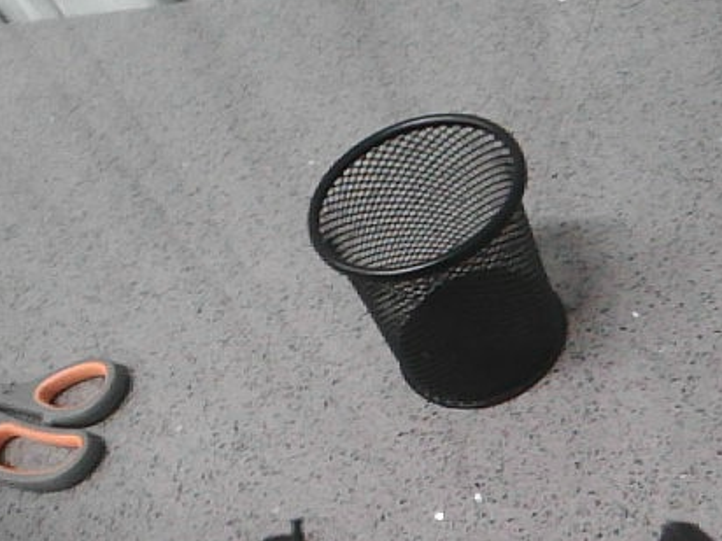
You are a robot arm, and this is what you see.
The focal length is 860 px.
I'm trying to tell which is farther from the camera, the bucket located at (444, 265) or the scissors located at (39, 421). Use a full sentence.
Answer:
Of the bucket located at (444, 265) and the scissors located at (39, 421), the one farther from the camera is the scissors.
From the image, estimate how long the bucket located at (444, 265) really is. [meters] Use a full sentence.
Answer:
The longest side of the bucket located at (444, 265) is approximately 0.125 m.
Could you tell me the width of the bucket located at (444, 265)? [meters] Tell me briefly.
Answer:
The bucket located at (444, 265) is roughly 0.074 m across.
